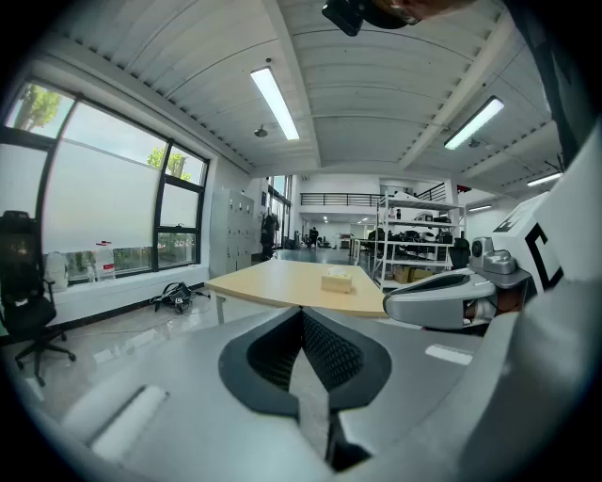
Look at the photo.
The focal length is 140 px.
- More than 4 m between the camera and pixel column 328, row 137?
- no
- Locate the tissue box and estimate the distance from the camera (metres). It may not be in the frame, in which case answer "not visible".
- column 336, row 281, 0.71 m
